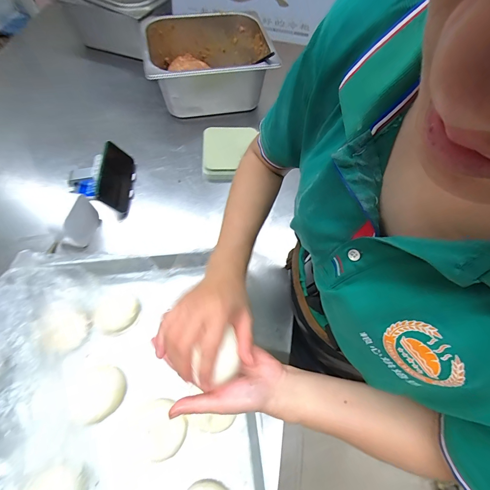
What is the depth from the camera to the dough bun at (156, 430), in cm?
44.4
